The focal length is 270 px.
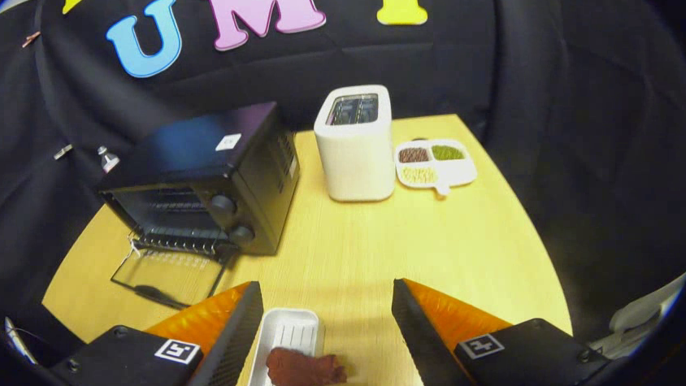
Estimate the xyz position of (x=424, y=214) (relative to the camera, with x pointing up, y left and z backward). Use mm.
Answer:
(-41, -135, -424)

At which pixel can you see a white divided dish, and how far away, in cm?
(435,166), 48.3 cm

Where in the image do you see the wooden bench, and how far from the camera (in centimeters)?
(366, 250), 38.9 centimeters

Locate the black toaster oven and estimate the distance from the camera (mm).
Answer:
(211,188), 299 mm

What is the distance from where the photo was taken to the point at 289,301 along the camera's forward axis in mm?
335

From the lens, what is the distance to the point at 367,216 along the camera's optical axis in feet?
1.455

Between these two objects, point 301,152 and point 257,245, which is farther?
point 301,152

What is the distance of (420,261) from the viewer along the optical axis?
35.7cm

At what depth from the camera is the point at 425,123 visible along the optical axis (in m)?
0.680

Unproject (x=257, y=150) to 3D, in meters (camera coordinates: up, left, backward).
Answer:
(0.067, 0.118, -0.351)

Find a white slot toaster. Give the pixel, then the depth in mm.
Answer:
[355,148], 399 mm

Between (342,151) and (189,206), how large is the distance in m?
0.321

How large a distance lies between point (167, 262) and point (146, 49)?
0.786 metres

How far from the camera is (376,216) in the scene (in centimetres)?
44.0

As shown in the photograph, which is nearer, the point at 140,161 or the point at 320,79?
the point at 140,161

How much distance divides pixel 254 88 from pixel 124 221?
1.945 feet

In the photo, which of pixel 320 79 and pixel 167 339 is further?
pixel 320 79

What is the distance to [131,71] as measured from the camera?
61.4 cm

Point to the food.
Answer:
(303, 369)

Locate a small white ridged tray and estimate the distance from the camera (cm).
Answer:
[288,336], 27.5 cm

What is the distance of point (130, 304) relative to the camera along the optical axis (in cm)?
33.4

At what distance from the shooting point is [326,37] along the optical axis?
0.646m

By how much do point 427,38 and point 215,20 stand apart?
64.8 centimetres
